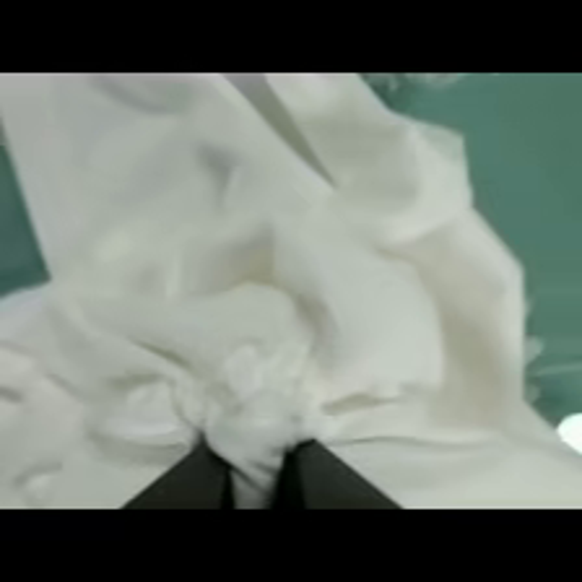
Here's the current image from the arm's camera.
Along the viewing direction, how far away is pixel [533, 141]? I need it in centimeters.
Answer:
It's about 25.0 cm away.
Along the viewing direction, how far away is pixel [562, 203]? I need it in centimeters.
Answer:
It's about 25.9 cm away.
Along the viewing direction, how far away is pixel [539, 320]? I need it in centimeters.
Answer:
It's about 27.6 cm away.
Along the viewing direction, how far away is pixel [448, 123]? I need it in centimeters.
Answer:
It's about 24.5 cm away.
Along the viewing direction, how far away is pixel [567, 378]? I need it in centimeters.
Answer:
It's about 28.7 cm away.
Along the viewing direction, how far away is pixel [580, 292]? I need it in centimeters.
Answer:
It's about 27.3 cm away.
